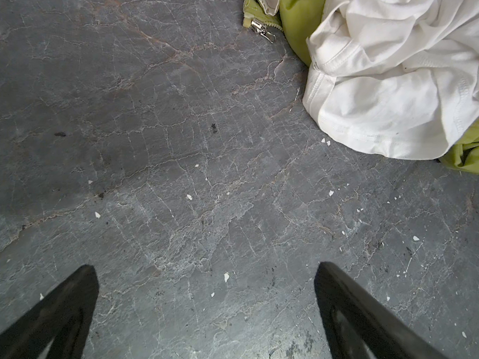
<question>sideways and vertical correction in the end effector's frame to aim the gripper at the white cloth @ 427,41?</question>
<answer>It's 22.0cm right and 7.0cm up.</answer>
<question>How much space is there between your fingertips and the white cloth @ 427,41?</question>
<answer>29.8cm from the fingertips.</answer>
